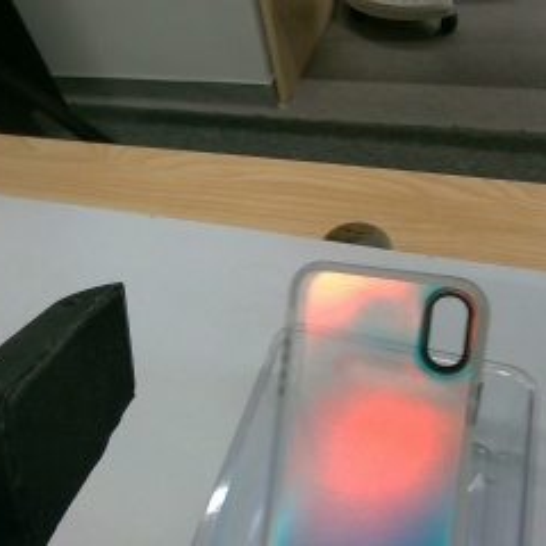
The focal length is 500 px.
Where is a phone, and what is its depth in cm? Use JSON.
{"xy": [383, 351], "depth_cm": 18.5}
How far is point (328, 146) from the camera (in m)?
1.368
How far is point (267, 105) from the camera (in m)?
1.520
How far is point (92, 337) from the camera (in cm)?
7.9
